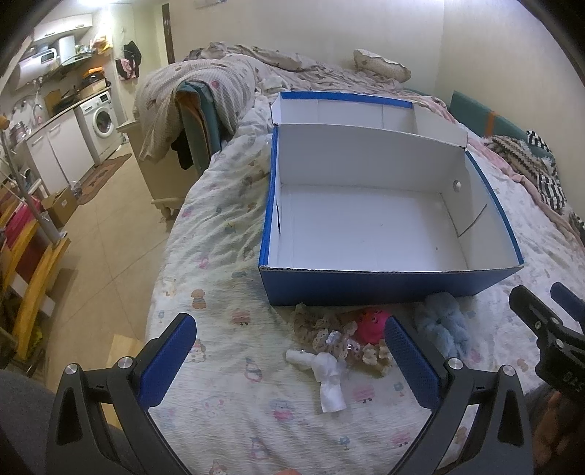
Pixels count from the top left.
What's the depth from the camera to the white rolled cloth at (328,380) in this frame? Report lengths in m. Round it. Around 0.20 metres
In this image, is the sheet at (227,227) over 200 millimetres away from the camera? Yes
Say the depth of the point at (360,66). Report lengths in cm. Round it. Around 116 centimetres
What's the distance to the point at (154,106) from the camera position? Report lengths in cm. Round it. Around 53 centimetres
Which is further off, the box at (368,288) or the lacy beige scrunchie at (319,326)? The lacy beige scrunchie
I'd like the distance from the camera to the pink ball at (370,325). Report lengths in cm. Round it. Around 23 centimetres
